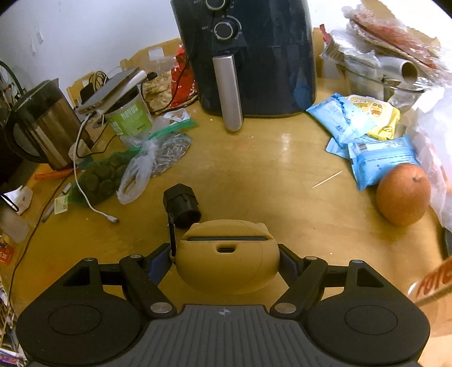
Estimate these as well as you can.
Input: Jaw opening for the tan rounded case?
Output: 6.2 cm.
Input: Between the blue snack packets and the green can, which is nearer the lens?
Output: The blue snack packets.
